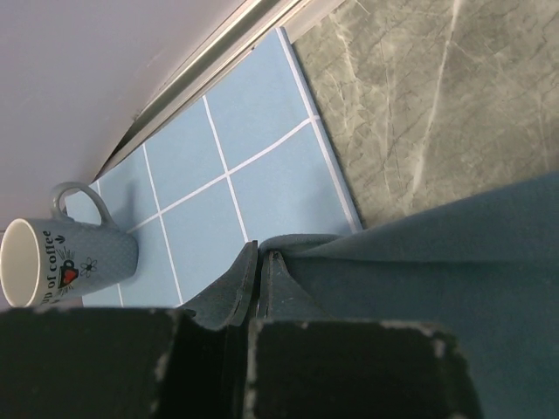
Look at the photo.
Question: I'm wondering how far the surface at (120, 232) is from the fabric at (437, 262). Roughly is fine.
Answer: 26 centimetres

Question: Quick one: depth of the fabric at (437, 262)? Roughly is fine.
Answer: 19 centimetres

Question: Give me the range from the camera to the surface at (396, 63). Roughly is fine.
Answer: 20 centimetres

Question: How much distance separates the camera from the surface at (225, 223)? Roughly is fine.
Answer: 26 centimetres

Question: Say the depth of the surface at (120, 220). Roughly is fine.
Answer: 33 centimetres

Question: Please tell me the depth of the surface at (120, 232) as seen from the camera. Roughly is fine.
Answer: 31 centimetres

Question: What is the depth value of the surface at (554, 307)? Roughly is fine.
Answer: 17 centimetres

Question: How far away from the viewer does the surface at (112, 241) sit? Roughly is fine.
Answer: 29 centimetres

